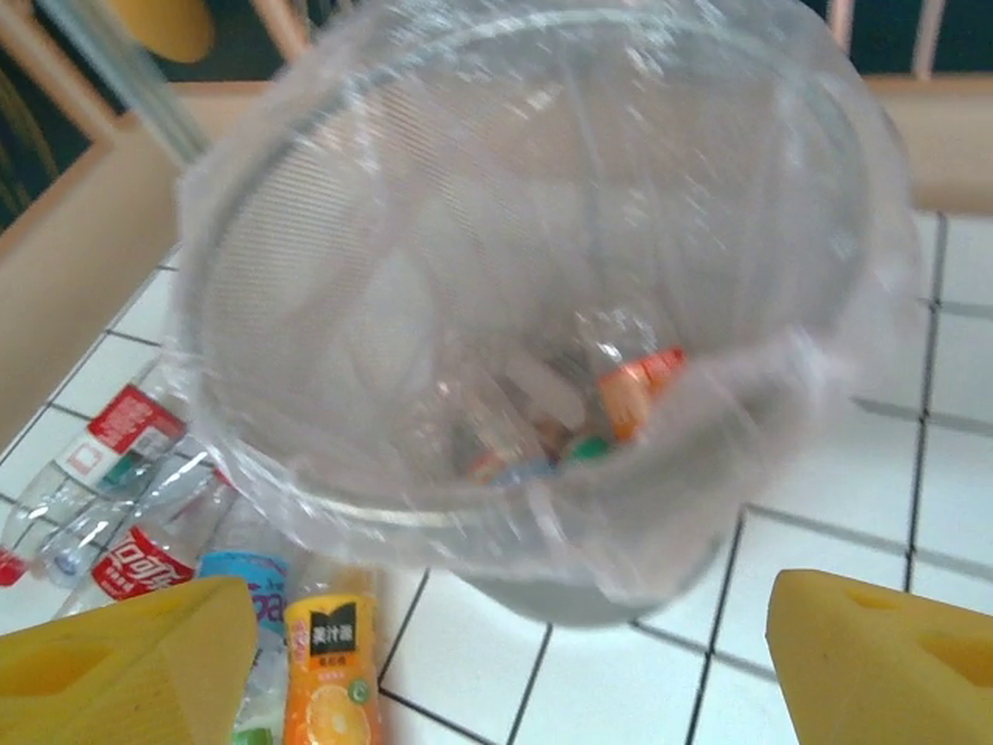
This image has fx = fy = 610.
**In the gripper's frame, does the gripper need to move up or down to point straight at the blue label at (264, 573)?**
In the tool frame, the vertical direction toward the blue label at (264, 573) is down.

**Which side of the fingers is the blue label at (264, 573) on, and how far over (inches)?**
Maybe 6.4 in left.

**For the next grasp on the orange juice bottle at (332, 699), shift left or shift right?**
Easy: left.

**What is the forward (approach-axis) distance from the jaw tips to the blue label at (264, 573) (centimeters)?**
That'd be 24.8 cm.

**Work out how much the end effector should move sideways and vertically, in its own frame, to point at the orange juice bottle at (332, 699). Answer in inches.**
The gripper should go 4.0 in left and 10.4 in down.

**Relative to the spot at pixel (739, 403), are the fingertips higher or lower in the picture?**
The fingertips are lower in the picture.

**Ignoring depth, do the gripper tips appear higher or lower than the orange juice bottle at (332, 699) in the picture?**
The gripper tips are higher in the picture.

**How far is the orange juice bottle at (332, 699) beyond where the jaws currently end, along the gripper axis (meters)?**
It's 0.174 m.

